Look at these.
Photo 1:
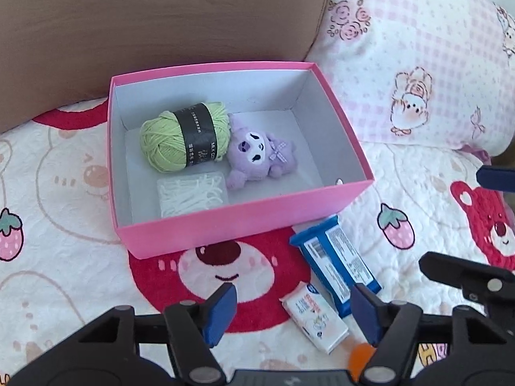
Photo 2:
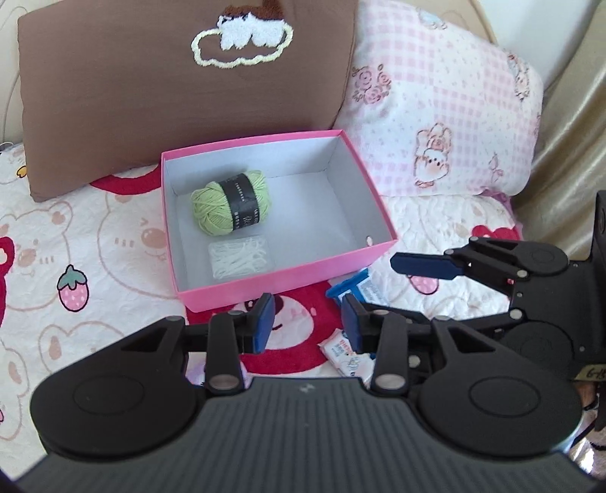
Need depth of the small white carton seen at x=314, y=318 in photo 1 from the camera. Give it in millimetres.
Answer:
337mm
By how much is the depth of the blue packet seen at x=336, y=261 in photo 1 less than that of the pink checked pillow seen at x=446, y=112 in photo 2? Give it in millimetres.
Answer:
98mm
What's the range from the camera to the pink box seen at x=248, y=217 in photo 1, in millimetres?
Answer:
309mm
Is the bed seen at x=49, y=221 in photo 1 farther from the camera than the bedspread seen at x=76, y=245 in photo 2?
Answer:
nope
